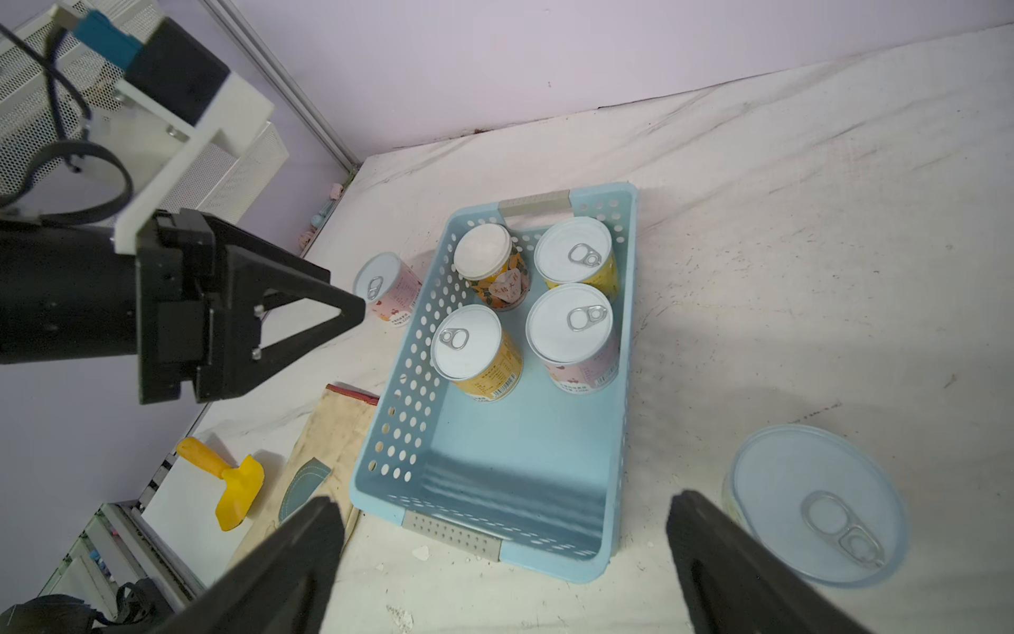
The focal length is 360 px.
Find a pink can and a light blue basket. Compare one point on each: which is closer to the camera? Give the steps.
Pink can: pixel (385, 285), depth ≈ 44.4 cm
Light blue basket: pixel (501, 476), depth ≈ 32.7 cm
Comparison: 32.7 < 44.4
Answer: light blue basket
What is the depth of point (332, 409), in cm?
44.2
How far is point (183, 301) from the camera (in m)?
0.152
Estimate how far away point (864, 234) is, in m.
0.302
